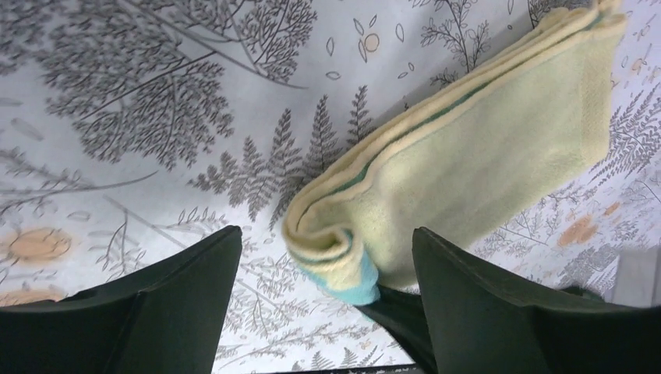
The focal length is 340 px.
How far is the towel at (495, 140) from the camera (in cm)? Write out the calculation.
True span ≈ 20.4 cm
Opposite edges: (303, 271), (612, 61)
Apparent span = √((612 − 303)² + (271 − 61)²) = 374 px
Depth = focal length × true span / apparent span = 340 × 20.4 / 374 = 18.5 cm
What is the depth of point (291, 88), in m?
0.141
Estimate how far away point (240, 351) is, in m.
0.238
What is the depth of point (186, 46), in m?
0.116
